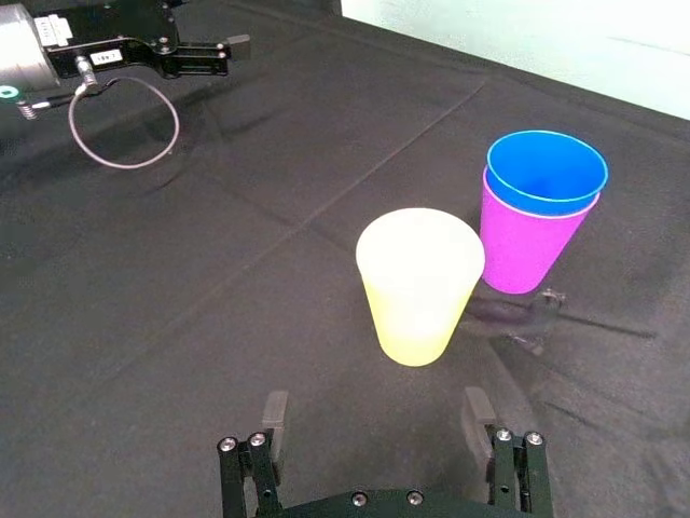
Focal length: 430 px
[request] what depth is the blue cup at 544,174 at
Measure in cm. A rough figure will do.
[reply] Approximately 27 centimeters
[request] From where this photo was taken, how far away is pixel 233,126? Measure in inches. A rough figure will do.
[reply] Approximately 18 inches
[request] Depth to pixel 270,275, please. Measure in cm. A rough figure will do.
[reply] Approximately 32 centimeters
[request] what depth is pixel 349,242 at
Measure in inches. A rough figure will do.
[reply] Approximately 13 inches
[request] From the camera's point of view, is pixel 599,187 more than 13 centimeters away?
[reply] Yes
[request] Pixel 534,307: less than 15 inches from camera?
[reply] Yes
